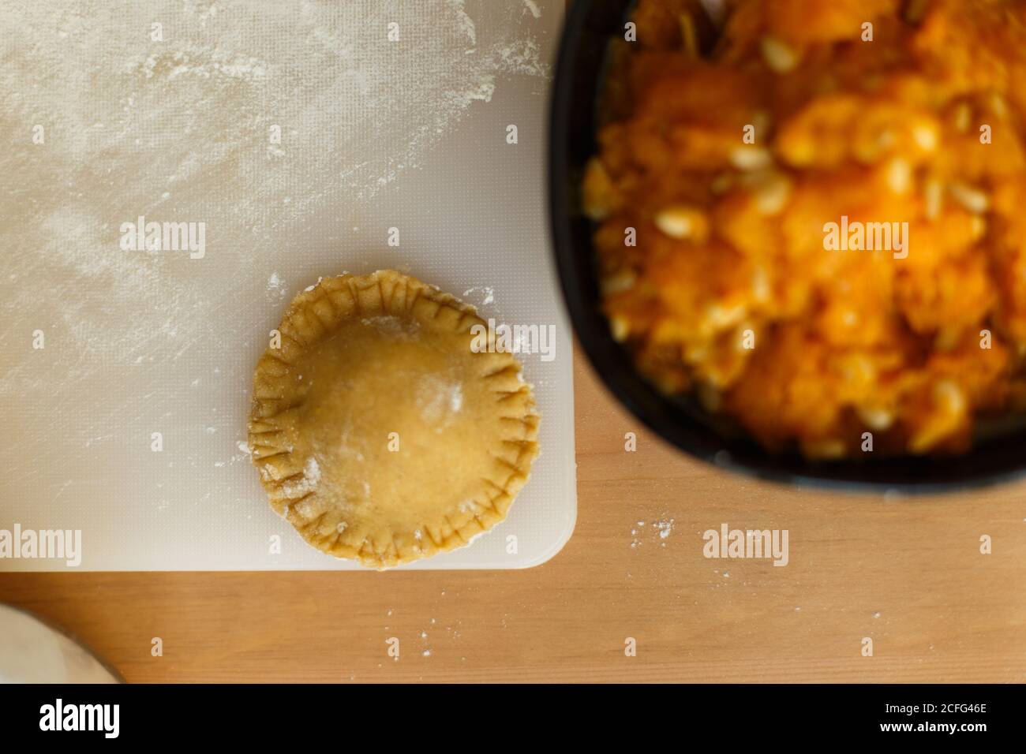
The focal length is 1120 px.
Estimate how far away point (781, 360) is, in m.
0.276
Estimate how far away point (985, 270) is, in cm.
27.1
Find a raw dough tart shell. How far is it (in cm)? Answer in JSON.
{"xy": [389, 420], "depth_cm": 32.6}
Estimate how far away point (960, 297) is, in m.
0.270
